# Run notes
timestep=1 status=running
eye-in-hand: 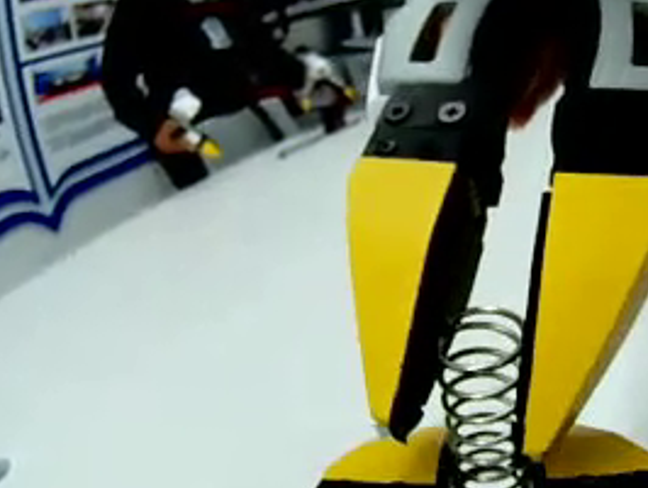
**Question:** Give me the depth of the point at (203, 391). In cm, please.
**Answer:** 48 centimetres

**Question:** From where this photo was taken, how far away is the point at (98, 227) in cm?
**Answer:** 232 centimetres

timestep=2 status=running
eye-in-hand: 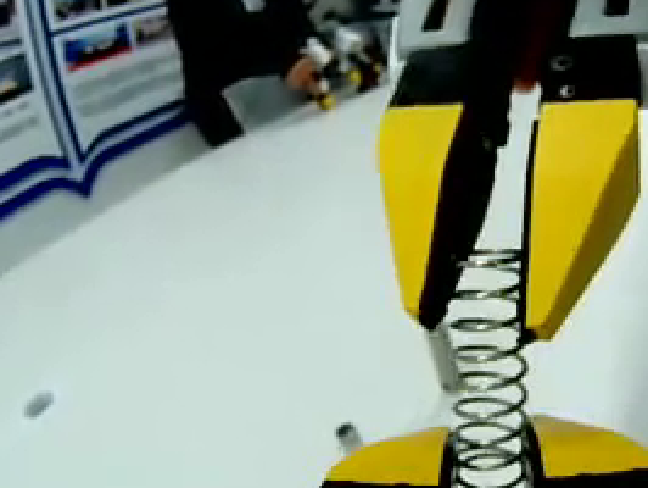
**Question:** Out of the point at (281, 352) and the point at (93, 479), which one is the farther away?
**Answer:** the point at (281, 352)

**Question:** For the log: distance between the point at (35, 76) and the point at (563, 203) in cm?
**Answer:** 238 centimetres

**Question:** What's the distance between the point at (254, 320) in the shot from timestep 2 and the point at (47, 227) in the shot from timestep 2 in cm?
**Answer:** 195 centimetres

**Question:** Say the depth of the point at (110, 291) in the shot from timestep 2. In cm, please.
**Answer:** 68 centimetres

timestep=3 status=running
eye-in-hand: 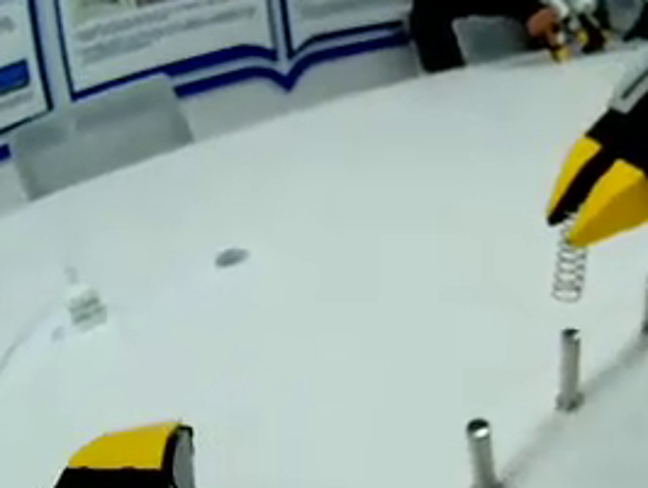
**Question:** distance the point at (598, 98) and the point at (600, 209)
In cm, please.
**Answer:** 83 centimetres

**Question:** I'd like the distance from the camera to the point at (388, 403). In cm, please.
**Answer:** 33 centimetres

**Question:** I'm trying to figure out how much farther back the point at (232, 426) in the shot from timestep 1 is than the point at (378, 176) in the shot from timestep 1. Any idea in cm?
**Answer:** 33 centimetres

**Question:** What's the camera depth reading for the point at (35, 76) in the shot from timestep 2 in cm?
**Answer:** 193 centimetres

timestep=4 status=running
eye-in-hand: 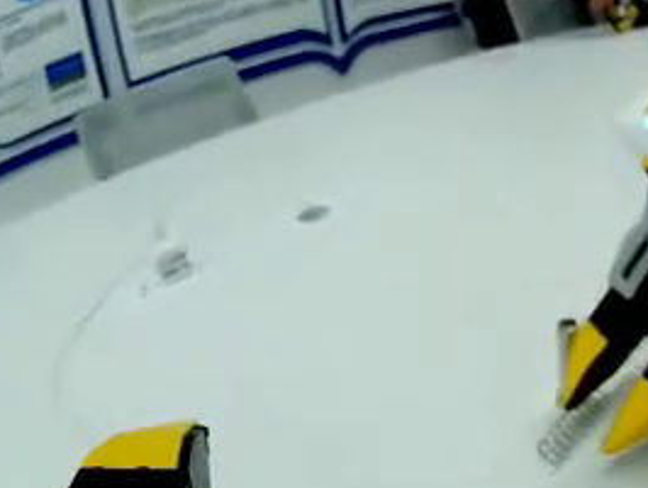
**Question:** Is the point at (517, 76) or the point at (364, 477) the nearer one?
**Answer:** the point at (364, 477)

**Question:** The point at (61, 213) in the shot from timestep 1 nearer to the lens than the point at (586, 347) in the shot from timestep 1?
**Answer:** no

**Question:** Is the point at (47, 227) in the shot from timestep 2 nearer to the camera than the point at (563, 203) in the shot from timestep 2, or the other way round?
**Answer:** the point at (563, 203) in the shot from timestep 2

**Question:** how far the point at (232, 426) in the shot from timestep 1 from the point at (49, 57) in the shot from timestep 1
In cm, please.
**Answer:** 221 centimetres

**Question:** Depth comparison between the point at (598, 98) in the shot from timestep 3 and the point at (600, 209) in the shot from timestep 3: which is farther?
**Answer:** the point at (598, 98) in the shot from timestep 3

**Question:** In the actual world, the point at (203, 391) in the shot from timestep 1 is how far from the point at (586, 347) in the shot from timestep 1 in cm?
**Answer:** 46 centimetres

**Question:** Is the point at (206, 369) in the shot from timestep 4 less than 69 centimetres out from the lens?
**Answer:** yes

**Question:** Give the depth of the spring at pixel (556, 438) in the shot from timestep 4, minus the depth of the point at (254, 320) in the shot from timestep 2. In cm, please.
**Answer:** -26 centimetres

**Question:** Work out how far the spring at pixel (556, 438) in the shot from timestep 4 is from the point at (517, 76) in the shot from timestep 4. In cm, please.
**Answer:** 90 centimetres

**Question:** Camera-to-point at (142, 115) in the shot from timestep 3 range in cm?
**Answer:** 112 centimetres

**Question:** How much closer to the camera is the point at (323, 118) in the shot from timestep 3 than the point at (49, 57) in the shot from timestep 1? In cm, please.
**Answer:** 96 centimetres

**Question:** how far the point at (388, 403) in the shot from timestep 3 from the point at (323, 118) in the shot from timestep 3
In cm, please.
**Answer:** 82 centimetres

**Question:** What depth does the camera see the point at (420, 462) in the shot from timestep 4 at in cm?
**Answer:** 27 centimetres

